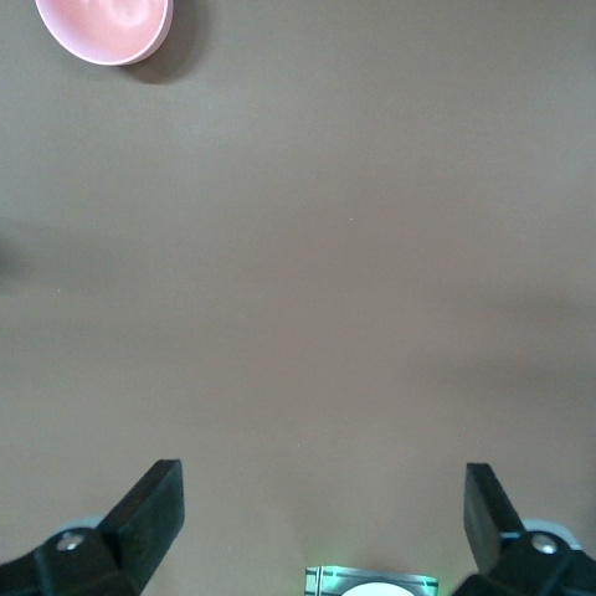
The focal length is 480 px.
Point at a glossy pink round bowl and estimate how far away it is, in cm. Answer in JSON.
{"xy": [104, 31], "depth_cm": 51.1}
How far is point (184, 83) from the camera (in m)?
0.540
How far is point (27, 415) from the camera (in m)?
0.660
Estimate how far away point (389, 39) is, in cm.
51.9
